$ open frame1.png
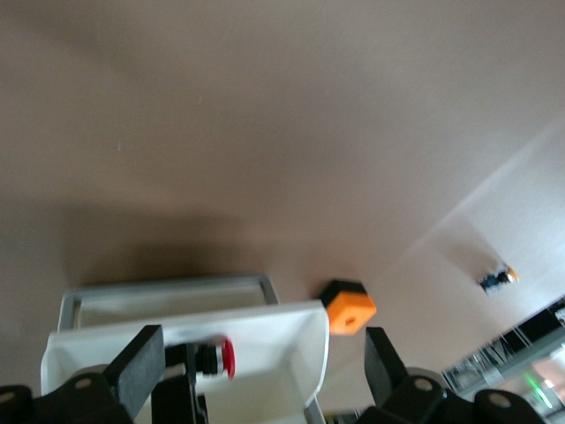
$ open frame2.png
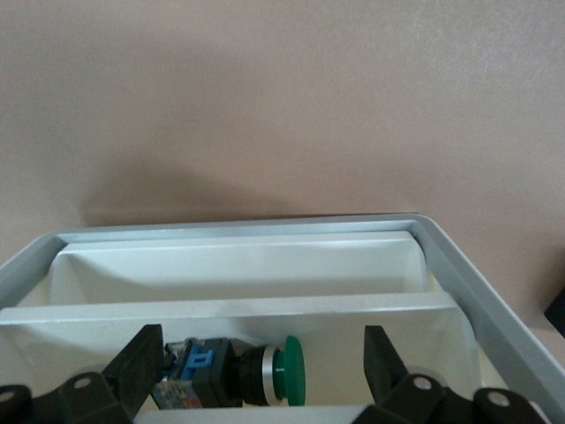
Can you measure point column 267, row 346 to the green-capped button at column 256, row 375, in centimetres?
Roughly 1.8 centimeters
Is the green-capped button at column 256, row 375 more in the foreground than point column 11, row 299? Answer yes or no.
Yes
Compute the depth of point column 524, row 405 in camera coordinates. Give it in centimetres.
Roughly 9.4 centimeters
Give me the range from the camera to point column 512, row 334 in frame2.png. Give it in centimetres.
Roughly 15.0 centimeters
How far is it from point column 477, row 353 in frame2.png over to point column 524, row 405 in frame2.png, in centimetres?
Roughly 7.7 centimeters
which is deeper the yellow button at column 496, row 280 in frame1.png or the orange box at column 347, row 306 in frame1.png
The yellow button
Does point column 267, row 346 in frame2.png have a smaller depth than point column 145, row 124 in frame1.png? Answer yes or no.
Yes
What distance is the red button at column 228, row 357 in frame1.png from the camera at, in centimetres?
Roughly 34.8 centimeters
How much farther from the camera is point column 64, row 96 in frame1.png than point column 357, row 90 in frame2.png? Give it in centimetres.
8.6 centimeters
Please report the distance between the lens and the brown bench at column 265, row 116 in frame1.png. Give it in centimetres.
Roughly 36.9 centimeters
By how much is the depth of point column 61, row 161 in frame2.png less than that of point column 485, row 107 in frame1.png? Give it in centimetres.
20.8 centimeters
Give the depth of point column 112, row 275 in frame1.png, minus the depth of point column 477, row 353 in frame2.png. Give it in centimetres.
29.6 centimeters
